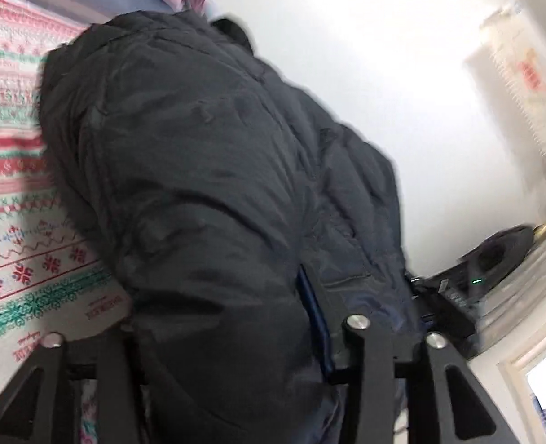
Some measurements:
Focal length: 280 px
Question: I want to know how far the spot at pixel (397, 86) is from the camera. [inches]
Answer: Approximately 43.0 in.

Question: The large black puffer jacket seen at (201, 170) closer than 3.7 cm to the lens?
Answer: No.

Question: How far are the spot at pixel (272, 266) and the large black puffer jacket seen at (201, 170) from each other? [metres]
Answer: Approximately 0.040 m.

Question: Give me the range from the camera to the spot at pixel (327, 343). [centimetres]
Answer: Approximately 7.8 cm.

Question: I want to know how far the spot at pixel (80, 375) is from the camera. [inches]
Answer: Approximately 2.4 in.

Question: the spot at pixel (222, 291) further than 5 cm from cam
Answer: Yes.

